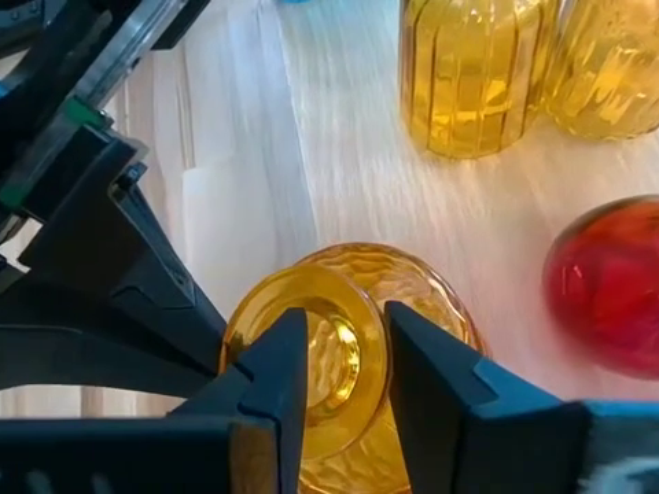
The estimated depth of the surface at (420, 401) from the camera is 7.7 centimeters.
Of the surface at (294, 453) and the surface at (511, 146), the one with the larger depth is the surface at (511, 146).
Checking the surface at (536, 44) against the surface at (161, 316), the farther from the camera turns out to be the surface at (536, 44).
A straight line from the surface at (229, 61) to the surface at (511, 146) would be 21.2 centimeters long.
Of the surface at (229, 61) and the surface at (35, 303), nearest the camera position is the surface at (35, 303).
